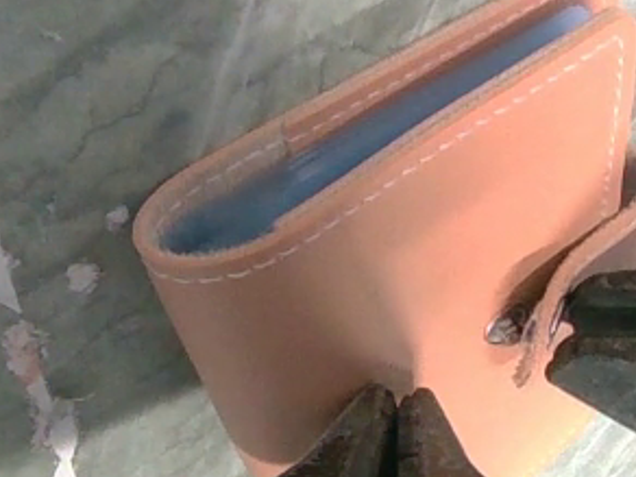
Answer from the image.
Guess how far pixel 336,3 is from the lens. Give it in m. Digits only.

0.117

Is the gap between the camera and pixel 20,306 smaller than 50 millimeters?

no

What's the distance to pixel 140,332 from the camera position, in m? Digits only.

0.130

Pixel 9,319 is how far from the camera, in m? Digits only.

0.117

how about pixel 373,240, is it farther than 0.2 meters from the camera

no

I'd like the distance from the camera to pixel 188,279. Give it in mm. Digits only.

110

